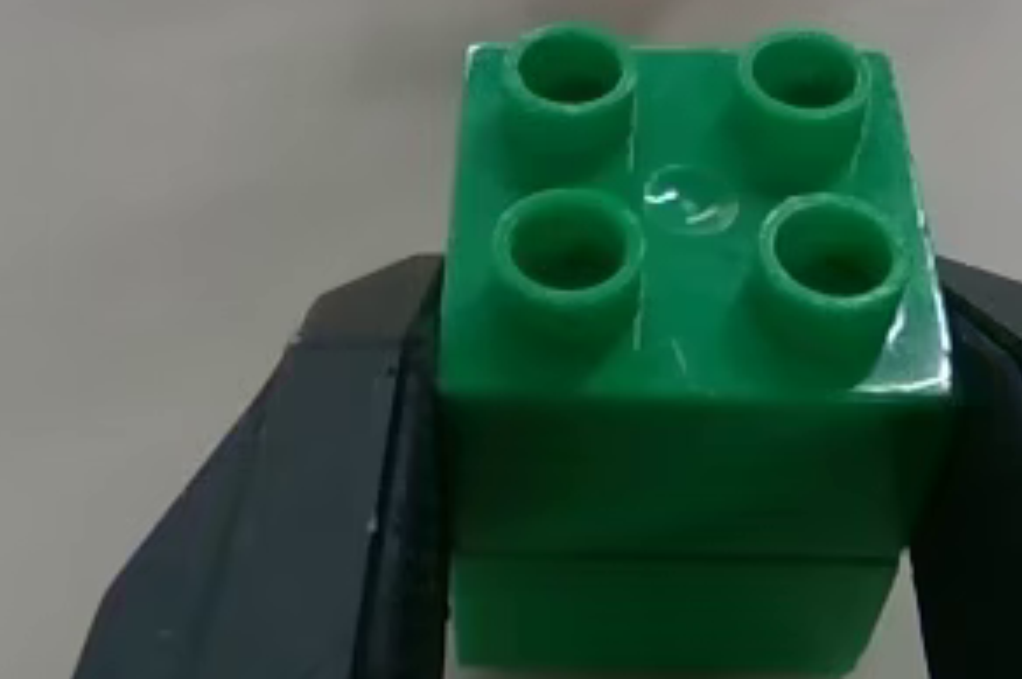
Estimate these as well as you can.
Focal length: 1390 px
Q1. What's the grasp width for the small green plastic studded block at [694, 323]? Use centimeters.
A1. Approx. 3.0 centimeters.

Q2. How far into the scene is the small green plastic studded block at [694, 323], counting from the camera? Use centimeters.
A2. Approx. 8.4 centimeters.

